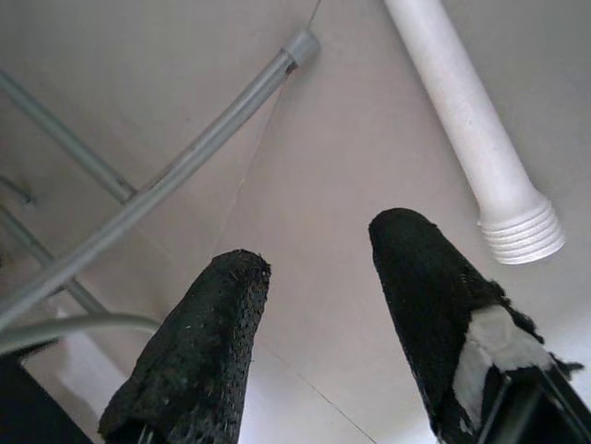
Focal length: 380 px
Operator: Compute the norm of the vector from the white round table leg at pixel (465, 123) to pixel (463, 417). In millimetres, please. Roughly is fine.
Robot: ~290 mm.
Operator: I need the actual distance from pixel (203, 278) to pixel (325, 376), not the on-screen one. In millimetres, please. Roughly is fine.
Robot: ~494 mm.
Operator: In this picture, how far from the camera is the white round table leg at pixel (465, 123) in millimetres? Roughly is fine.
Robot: ~304 mm.
